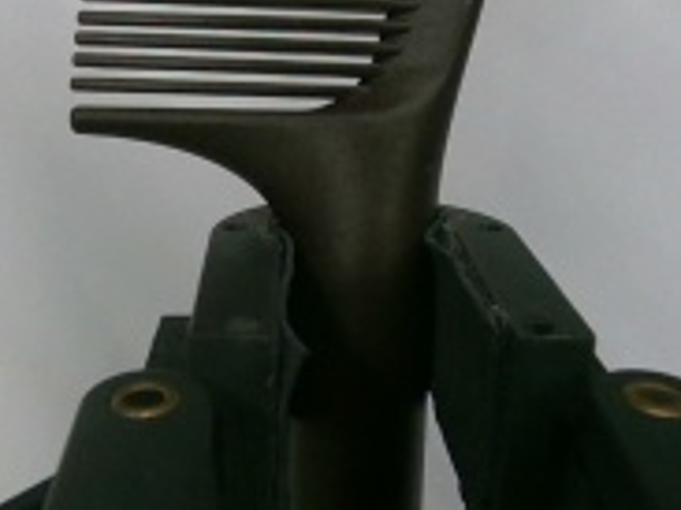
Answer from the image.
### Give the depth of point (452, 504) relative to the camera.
Somewhere near 6.8 inches.

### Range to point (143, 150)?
The camera is 7.3 inches from point (143, 150).

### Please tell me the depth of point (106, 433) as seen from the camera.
2.5 inches.

